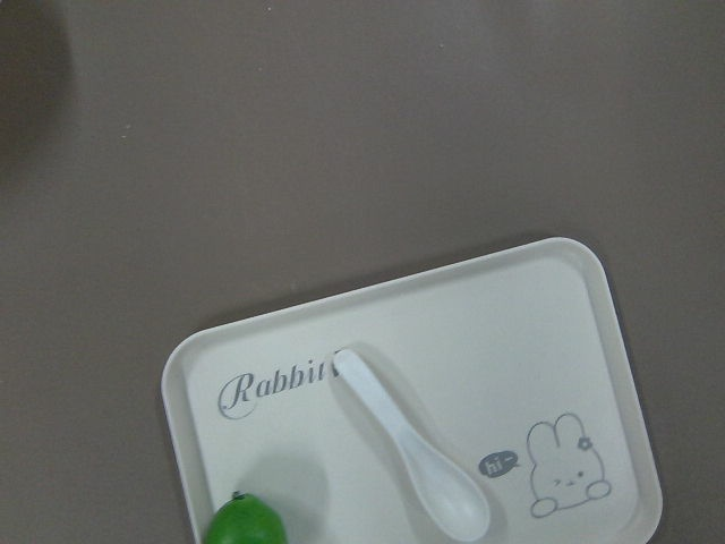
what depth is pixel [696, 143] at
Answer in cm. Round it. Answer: 39 cm
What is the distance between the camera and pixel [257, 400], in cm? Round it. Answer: 35 cm
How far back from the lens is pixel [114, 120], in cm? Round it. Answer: 35 cm
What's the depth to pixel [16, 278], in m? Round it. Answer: 0.34 m
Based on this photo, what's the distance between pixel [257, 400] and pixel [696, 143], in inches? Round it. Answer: 15 in
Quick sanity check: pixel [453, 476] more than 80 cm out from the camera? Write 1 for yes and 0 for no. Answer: 0
